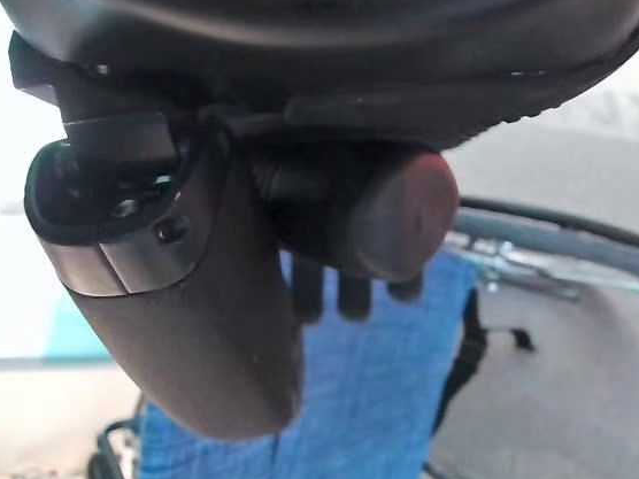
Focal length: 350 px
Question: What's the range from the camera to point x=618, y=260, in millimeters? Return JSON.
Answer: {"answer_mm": 239}

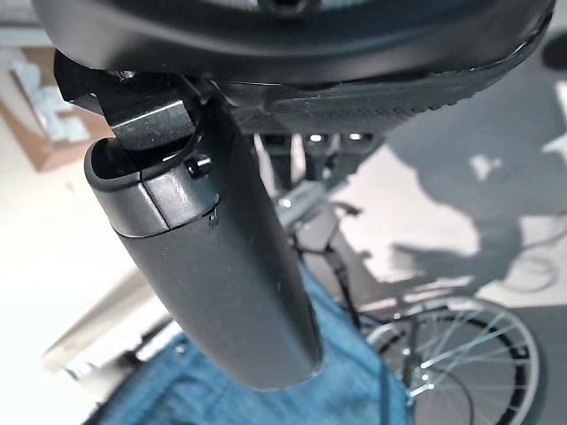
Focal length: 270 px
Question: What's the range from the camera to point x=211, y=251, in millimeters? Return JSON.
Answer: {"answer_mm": 68}

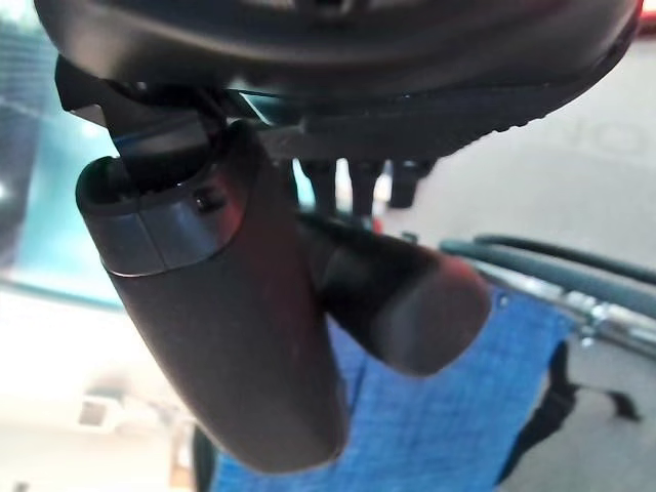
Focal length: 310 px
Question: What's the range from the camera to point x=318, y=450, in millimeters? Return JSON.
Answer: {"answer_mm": 86}

